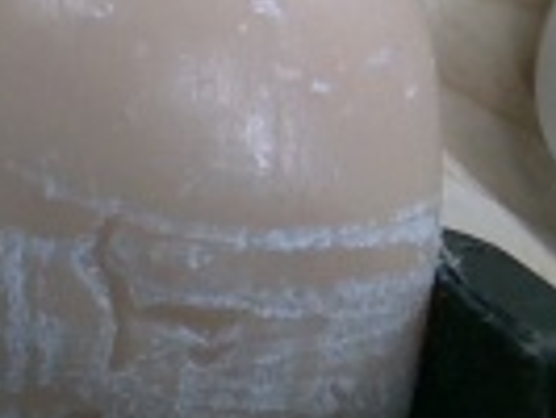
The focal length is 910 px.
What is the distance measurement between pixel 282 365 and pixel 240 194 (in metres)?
0.01

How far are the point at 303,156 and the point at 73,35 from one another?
19mm

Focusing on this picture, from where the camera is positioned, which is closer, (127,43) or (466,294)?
(127,43)

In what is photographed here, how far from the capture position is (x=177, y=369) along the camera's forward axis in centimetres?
7.0

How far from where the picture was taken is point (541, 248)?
15.7 cm

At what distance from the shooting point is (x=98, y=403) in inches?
2.71

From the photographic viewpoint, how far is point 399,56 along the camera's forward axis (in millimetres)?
77

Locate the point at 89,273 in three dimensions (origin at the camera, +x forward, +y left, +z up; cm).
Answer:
(6.6, 1.4, -0.5)

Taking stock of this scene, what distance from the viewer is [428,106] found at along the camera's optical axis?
3.18 inches

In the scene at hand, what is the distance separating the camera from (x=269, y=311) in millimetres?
71

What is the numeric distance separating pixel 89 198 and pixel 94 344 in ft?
0.04

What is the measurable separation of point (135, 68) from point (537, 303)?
1.70 inches

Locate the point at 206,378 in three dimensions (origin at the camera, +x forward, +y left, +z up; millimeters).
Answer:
(71, 6, -13)

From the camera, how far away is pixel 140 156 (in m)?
0.07

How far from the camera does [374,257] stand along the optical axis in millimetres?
76

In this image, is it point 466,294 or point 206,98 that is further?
point 466,294

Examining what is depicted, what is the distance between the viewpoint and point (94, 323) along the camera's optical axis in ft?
0.22

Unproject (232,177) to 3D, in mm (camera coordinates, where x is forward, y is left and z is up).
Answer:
(67, 4, 2)
